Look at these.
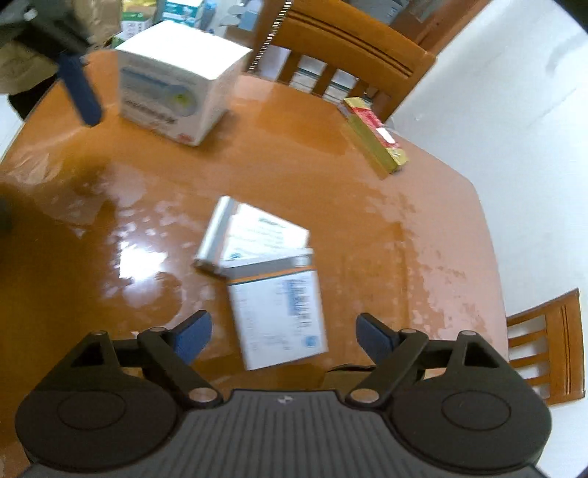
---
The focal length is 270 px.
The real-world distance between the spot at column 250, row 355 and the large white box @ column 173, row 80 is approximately 227 mm.
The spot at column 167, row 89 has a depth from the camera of 193 mm.
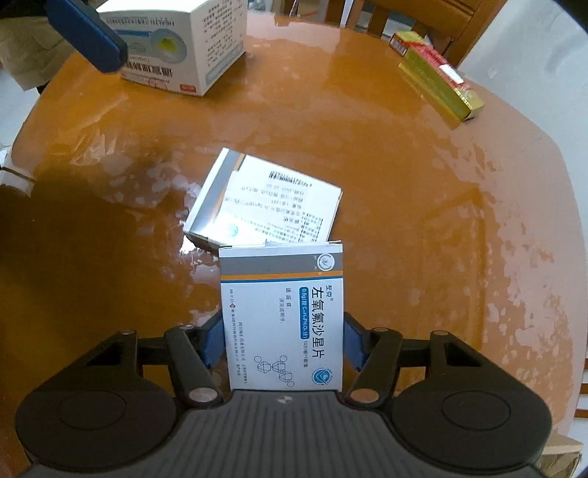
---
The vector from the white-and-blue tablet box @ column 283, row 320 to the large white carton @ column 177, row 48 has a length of 198 mm.
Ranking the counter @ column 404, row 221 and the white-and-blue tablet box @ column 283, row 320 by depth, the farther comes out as the counter.
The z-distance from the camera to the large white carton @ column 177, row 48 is 149 mm.
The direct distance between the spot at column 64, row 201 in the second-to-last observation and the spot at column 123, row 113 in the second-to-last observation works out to 112 mm.
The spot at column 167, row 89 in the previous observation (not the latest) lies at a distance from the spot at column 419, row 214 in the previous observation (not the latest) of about 349 mm.
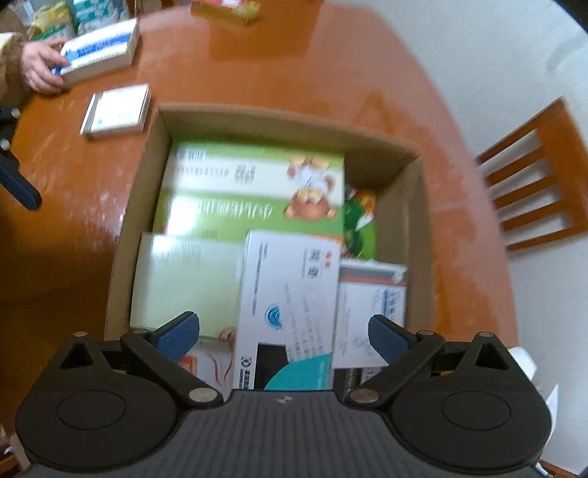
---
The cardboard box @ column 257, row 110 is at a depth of 201 mm.
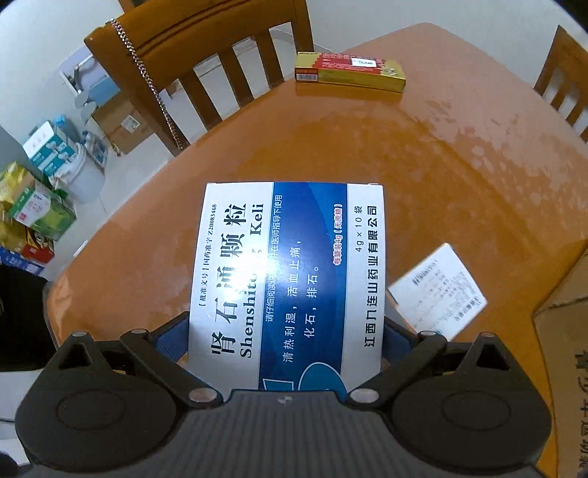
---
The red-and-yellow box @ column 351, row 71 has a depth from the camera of 253 mm.
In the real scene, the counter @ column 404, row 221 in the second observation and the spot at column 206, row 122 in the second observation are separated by 171 mm, point to point.
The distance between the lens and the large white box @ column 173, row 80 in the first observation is 185 mm.
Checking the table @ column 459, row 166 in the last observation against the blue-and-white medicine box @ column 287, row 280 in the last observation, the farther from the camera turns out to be the table.
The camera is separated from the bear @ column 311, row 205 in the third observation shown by 239 mm.
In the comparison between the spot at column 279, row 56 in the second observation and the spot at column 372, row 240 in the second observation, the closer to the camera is the spot at column 372, row 240 in the second observation.
